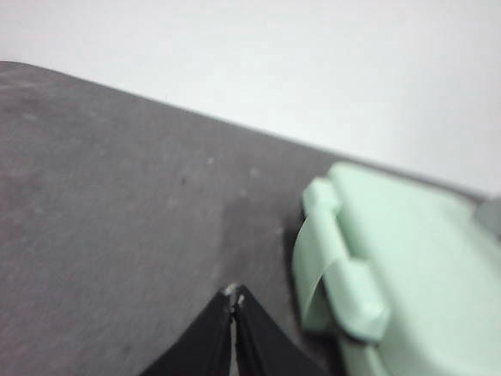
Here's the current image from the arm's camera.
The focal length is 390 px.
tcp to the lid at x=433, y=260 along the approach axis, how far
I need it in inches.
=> Something like 5.7 inches.
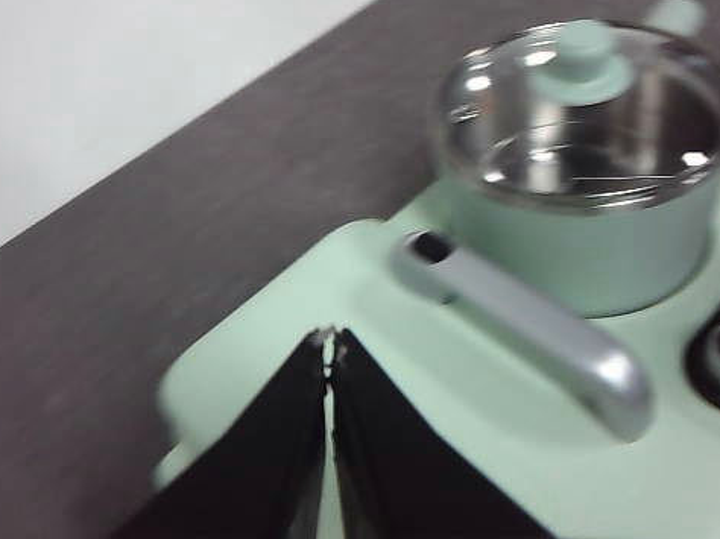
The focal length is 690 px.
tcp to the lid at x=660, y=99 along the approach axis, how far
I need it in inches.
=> Something like 11.9 inches.
